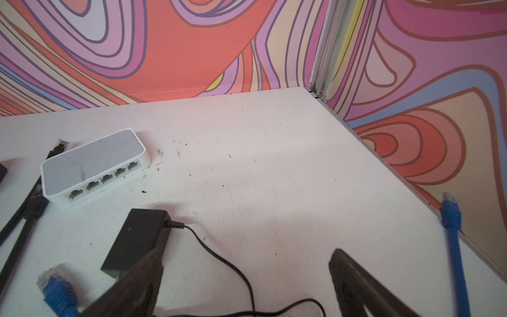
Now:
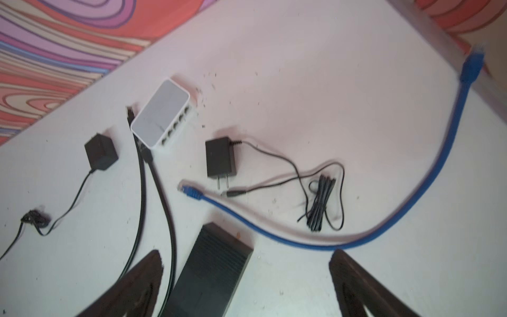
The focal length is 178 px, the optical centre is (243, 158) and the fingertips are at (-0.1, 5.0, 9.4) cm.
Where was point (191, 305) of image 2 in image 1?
out of view
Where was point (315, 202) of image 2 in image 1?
out of view
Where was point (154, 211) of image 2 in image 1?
out of view
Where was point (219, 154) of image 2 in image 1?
[142, 234]
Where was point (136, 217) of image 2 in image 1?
out of view
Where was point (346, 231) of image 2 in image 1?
out of view
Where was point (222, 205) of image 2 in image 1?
out of view
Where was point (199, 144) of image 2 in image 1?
[123, 212]
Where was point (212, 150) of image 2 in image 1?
[134, 225]
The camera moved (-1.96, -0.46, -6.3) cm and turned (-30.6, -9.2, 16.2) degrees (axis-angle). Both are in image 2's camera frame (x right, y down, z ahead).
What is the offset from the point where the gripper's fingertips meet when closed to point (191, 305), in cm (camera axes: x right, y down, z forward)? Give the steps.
Same point in image 1: out of view, so can't triangulate
Estimated depth ≈ 20.5 cm
Right of the camera ≈ -6.0 cm
Down from the camera ≈ 16.0 cm
Offset = (right, down, depth) - fingertips = (-6.0, 16.0, 20.5) - (-0.1, 5.0, 9.4) = (-5.9, 11.0, 11.1) cm
Would closing now pinch that exact spot? no
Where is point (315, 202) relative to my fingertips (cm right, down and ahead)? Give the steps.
Same point in image 1: out of view, so can't triangulate
Estimated depth ≈ 21.2 cm
Right of the camera ≈ 8.6 cm
Down from the camera ≈ 4.9 cm
Offset = (right, down, depth) - fingertips = (8.6, 4.9, 21.2) - (-0.1, 5.0, 9.4) = (8.7, -0.1, 11.8) cm
Would closing now pinch that exact spot? no
